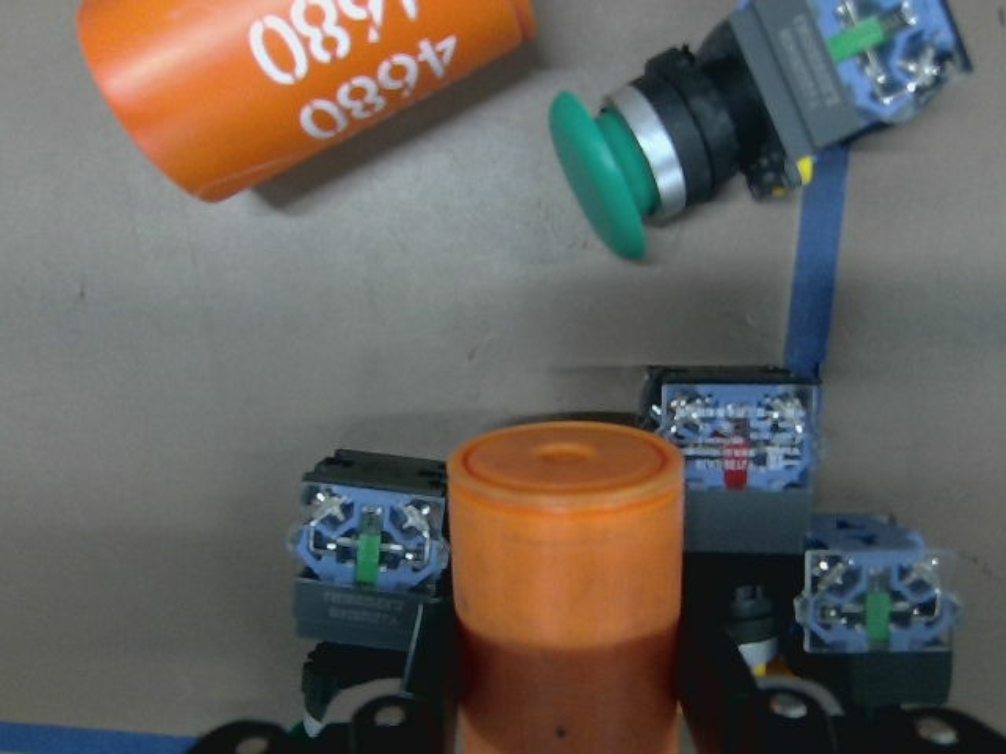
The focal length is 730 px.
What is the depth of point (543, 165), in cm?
17.8
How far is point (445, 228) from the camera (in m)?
0.182
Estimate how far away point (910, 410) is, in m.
0.184
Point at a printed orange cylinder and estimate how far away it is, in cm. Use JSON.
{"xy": [568, 519], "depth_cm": 12.4}
